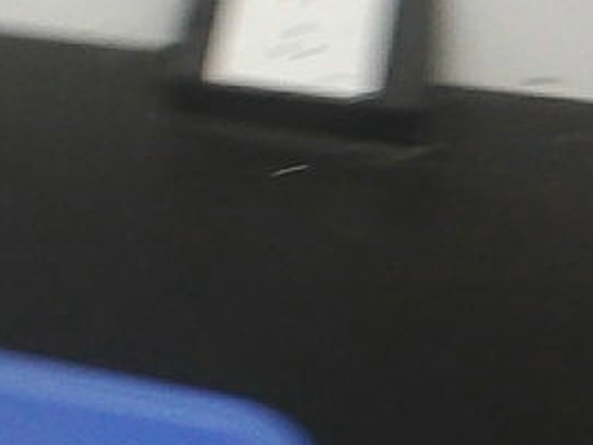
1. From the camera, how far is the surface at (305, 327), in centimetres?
46.9
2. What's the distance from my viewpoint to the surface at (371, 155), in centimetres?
59.4
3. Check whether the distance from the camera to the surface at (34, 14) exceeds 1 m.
No
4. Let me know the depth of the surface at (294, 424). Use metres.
0.420
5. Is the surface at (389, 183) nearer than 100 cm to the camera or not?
Yes
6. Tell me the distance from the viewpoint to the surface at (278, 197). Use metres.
0.558
